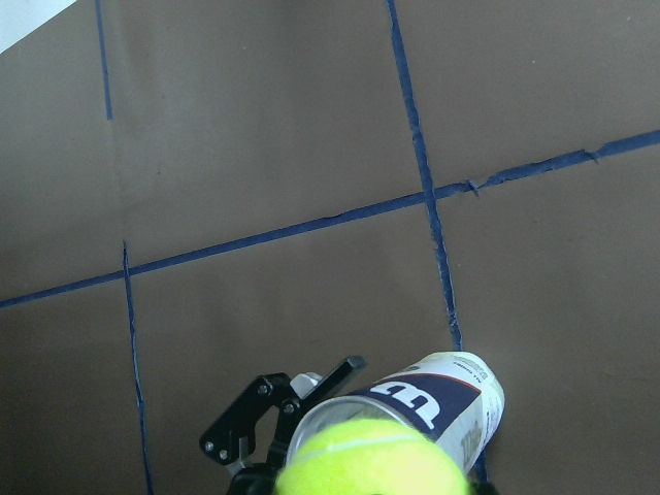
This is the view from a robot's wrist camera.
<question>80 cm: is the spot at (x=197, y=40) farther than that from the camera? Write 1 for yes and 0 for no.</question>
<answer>0</answer>
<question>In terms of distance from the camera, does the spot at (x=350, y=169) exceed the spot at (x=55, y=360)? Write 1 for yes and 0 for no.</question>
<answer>0</answer>
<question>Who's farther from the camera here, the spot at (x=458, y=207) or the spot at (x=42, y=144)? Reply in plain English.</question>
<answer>I think the spot at (x=42, y=144).</answer>
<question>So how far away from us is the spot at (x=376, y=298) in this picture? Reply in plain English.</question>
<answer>It's 44.4 cm away.</answer>
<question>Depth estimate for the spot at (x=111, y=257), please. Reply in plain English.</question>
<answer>Somewhere near 62.3 cm.</answer>
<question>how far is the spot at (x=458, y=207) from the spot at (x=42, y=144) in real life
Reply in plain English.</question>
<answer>I'd say 62.5 cm.</answer>
